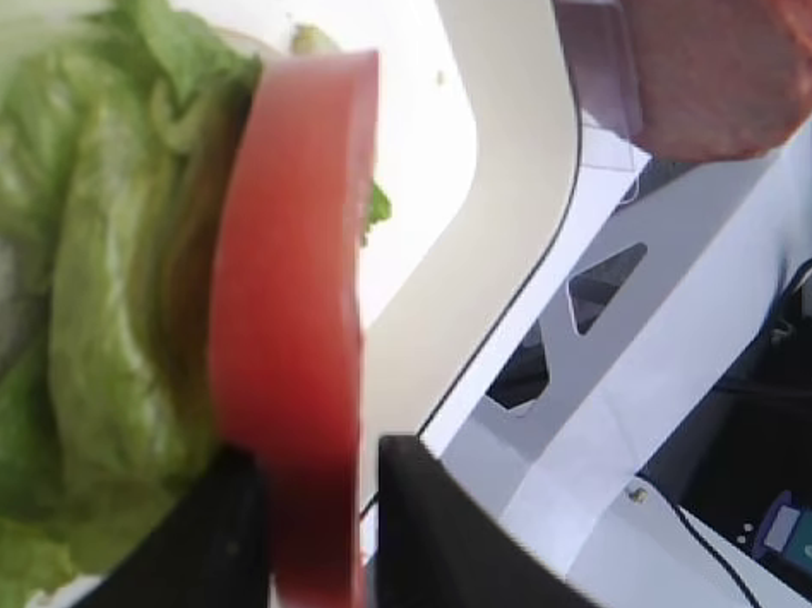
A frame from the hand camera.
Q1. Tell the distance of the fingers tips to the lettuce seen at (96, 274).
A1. 4.6 centimetres

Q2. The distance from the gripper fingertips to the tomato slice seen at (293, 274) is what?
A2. 3.9 centimetres

